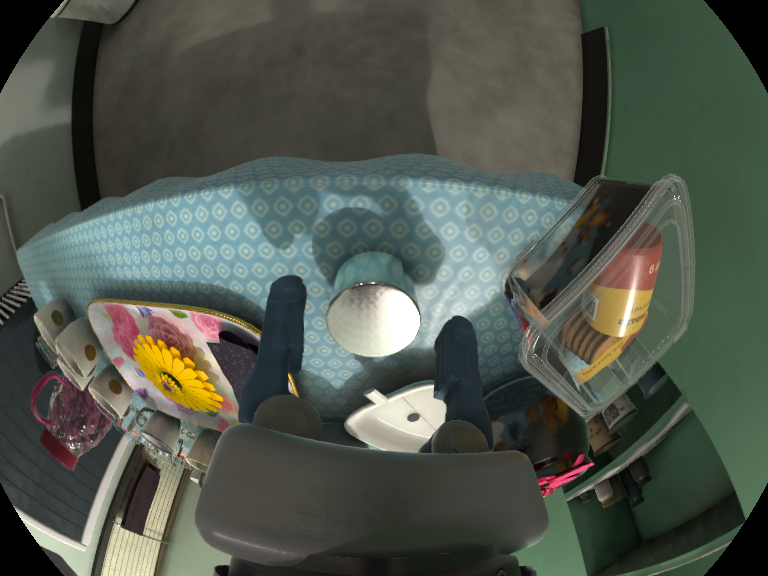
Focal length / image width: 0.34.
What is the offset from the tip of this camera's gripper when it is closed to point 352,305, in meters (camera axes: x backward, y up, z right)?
(0.008, 0.005, -0.010)

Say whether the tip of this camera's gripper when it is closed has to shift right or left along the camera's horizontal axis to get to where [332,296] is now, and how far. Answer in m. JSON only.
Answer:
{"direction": "left", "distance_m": 0.019}

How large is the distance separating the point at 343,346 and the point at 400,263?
0.052m

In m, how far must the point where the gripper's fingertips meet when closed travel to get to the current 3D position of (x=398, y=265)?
0.029

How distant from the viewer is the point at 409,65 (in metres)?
0.516

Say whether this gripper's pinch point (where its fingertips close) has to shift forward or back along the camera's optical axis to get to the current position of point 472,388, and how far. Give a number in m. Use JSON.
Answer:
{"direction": "back", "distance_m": 0.034}

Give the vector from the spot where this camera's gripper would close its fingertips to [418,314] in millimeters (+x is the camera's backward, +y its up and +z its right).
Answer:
(5, 1, 20)

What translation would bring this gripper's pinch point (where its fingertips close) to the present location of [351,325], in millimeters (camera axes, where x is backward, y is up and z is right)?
(2, -5, -11)

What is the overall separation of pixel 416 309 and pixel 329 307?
0.128 feet

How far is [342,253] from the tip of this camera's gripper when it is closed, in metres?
0.039

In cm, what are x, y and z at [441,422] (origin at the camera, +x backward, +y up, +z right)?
(-22.4, -13.0, 5.6)

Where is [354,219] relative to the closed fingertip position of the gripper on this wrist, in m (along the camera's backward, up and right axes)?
(-0.006, 0.048, -0.011)

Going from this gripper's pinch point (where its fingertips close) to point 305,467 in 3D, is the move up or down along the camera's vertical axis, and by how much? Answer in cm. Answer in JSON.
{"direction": "down", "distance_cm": 1.8}

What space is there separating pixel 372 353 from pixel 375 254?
0.051 metres

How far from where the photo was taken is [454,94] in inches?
21.95

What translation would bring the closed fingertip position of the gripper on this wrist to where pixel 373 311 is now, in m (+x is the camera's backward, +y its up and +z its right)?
(0.006, 0.002, 0.000)

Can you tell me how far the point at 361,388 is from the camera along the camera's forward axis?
0.646 feet

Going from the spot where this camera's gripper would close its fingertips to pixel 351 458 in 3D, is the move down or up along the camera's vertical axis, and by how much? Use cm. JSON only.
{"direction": "down", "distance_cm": 1.8}

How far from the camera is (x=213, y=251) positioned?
0.439 feet

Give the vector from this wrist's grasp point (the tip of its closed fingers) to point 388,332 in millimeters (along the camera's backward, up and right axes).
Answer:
(0, -8, 6)
